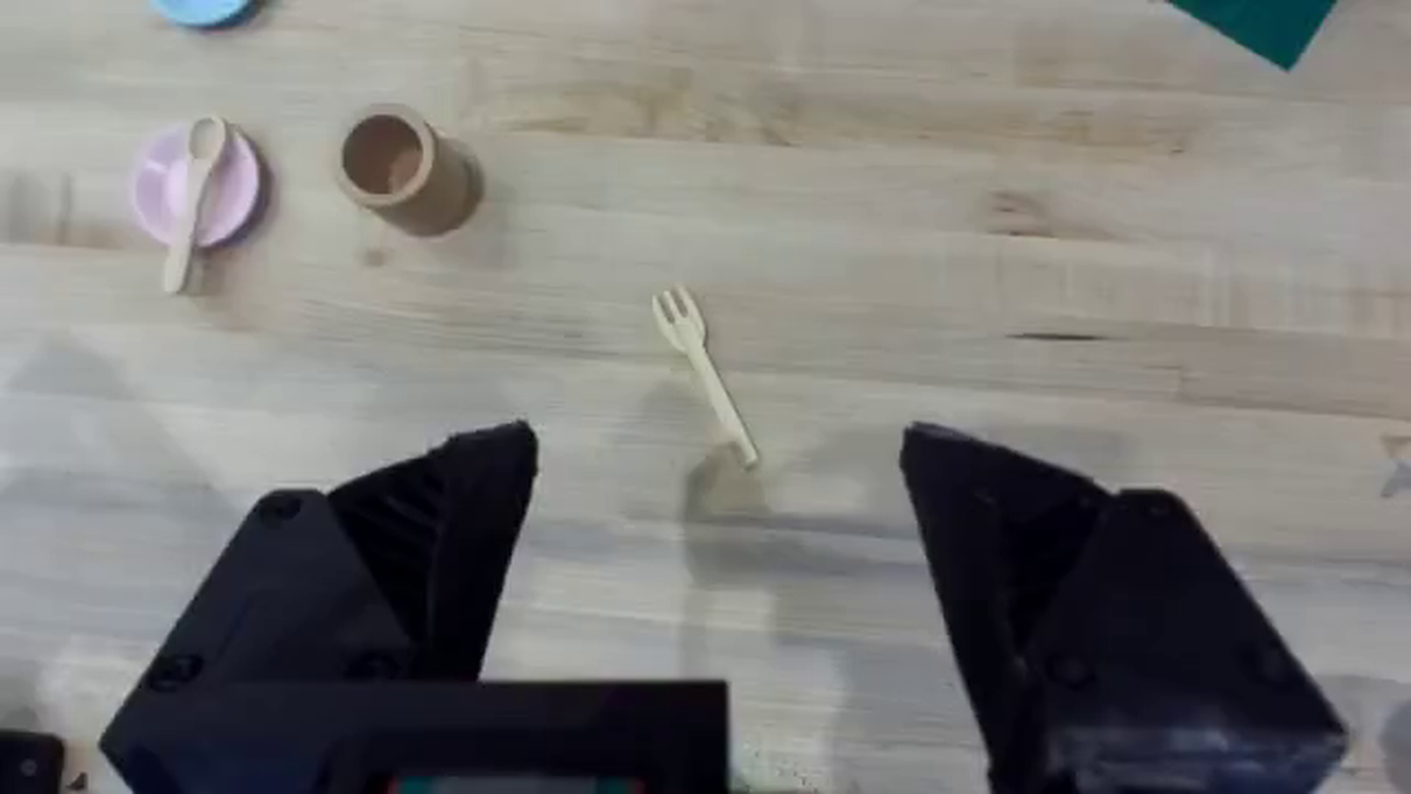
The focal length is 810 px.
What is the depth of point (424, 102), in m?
0.494
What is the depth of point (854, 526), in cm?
45.7
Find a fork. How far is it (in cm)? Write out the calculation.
Pixel: (706, 376)
Edge pixels: (665, 289), (753, 467)
Apparent size = sqrt((753 - 665)^2 + (467 - 289)^2) = 199 px
Real size ≈ 11.6 cm
Distance = focal length * real size / apparent size = 810 * 11.6 / 199 = 47.2 cm
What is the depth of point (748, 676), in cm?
45.2
